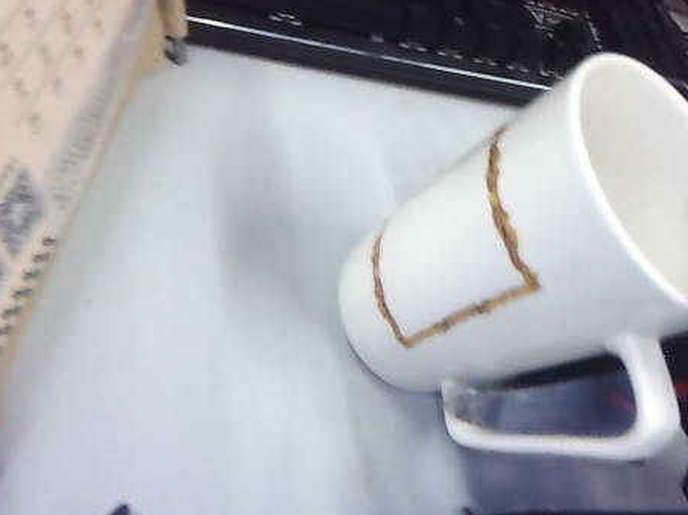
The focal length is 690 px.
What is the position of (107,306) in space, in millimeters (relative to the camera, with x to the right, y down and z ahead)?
(-79, 16, 233)

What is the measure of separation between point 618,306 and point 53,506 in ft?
0.53

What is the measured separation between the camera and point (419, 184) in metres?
0.34

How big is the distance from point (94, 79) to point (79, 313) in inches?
2.94

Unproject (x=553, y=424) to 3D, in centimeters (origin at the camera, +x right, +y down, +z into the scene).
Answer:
(6.7, 5.3, 22.0)

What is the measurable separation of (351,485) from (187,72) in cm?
18.6

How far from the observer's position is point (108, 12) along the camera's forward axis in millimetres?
212

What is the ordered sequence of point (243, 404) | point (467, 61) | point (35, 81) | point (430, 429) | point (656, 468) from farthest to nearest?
1. point (467, 61)
2. point (656, 468)
3. point (430, 429)
4. point (243, 404)
5. point (35, 81)

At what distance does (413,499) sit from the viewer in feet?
0.81

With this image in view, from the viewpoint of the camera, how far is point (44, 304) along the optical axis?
223mm

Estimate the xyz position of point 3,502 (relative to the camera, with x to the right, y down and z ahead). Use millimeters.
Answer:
(-92, 66, 191)

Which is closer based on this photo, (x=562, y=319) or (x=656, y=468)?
(x=562, y=319)

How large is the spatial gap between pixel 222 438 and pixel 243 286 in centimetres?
5.8

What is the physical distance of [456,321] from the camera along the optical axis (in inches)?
8.17

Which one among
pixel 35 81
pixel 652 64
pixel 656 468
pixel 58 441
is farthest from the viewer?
pixel 652 64

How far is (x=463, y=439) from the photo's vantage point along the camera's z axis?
0.768 ft

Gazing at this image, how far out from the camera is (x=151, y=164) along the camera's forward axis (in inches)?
10.61

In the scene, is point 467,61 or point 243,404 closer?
point 243,404

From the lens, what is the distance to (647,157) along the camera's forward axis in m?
0.20

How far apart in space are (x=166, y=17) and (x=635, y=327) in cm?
21.1

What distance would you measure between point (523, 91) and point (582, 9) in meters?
0.09

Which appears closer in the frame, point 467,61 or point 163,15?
point 163,15

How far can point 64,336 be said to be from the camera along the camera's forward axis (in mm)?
221
